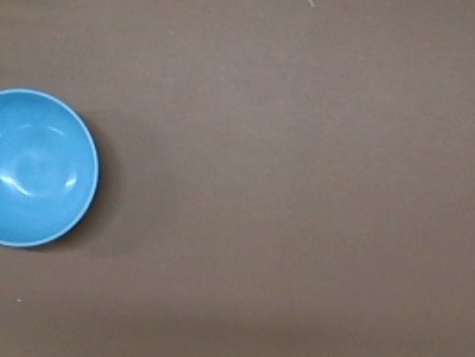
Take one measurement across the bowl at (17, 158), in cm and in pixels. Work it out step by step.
True span ≈ 13.6 cm
Opposite edges: (19, 88), (19, 246)
Span in the image = 246 - 88 = 158 px
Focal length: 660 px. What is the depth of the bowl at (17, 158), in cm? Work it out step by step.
Depth = focal length × true span / span in the image = 660 × 13.6 / 158 = 56.8 cm
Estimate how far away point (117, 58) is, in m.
0.606
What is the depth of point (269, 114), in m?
0.608
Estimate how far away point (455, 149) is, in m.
0.609
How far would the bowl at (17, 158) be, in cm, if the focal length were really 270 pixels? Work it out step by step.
Depth = focal length × true span / span in the image = 270 × 13.6 / 158 = 23.2 cm
